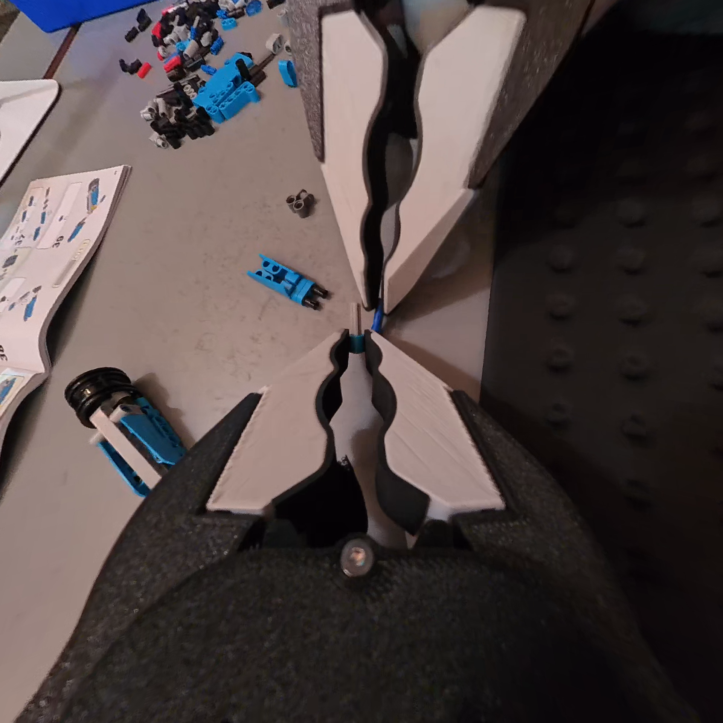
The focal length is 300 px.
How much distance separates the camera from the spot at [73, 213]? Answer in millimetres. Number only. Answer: 264
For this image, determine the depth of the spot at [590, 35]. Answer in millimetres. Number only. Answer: 154
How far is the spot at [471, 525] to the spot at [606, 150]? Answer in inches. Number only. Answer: 6.7
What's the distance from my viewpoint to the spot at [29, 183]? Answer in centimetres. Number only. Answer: 30.2
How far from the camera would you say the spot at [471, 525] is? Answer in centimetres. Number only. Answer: 6.0
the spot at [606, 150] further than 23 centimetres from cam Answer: No.
